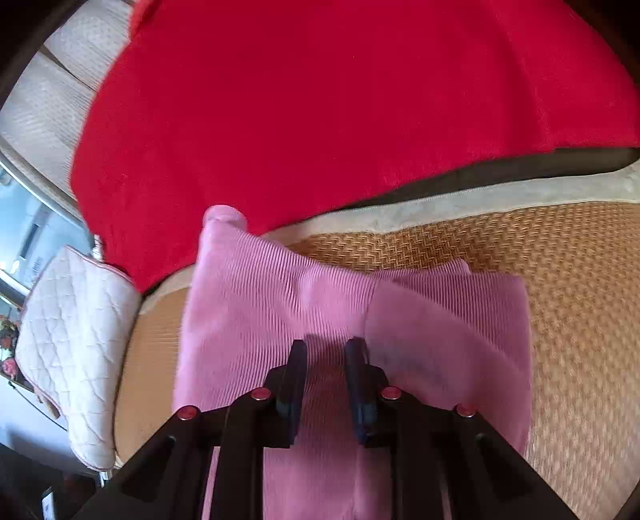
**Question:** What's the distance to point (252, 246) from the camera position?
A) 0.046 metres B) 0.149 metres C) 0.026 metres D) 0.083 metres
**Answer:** B

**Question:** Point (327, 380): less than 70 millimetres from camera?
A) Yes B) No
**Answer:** B

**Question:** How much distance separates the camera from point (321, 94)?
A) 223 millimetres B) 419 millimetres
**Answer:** A

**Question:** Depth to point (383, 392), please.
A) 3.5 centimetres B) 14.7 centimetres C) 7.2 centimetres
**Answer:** C

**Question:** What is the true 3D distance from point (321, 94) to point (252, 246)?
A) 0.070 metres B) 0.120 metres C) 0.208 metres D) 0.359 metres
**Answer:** C

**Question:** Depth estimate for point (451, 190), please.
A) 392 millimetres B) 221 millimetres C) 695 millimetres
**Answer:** B

